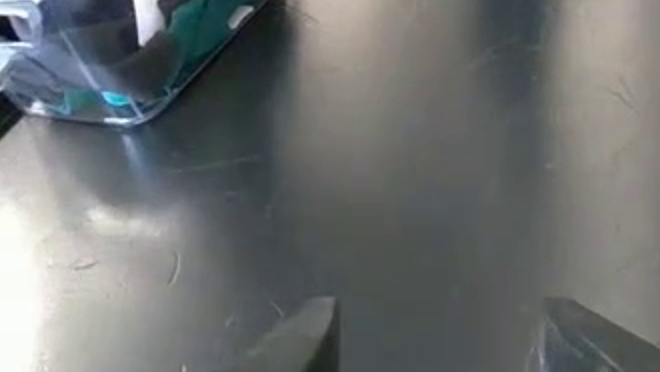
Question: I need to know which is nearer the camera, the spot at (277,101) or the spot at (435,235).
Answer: the spot at (435,235)

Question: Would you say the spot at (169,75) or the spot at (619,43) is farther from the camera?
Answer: the spot at (169,75)

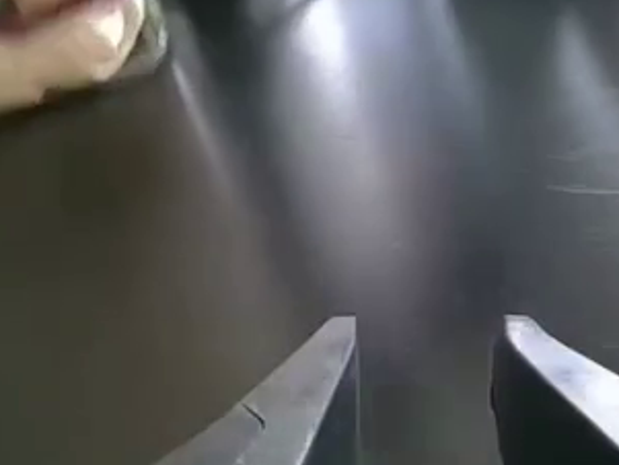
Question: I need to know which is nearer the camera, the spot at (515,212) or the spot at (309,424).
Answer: the spot at (309,424)

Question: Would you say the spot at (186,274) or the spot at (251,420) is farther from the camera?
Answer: the spot at (186,274)

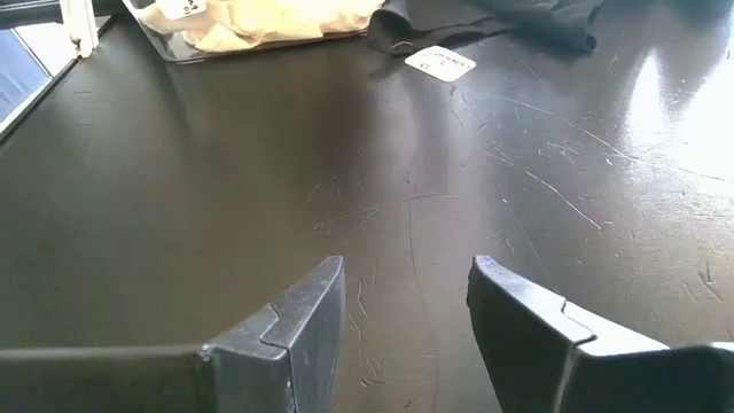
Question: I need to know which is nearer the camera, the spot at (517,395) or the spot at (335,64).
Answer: the spot at (517,395)

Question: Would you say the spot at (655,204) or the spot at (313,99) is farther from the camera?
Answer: the spot at (313,99)

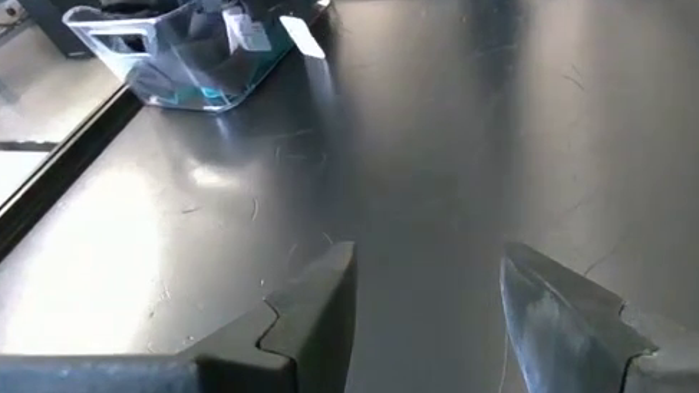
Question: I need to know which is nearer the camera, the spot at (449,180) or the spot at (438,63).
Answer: the spot at (449,180)

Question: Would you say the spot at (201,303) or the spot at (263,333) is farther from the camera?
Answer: the spot at (201,303)

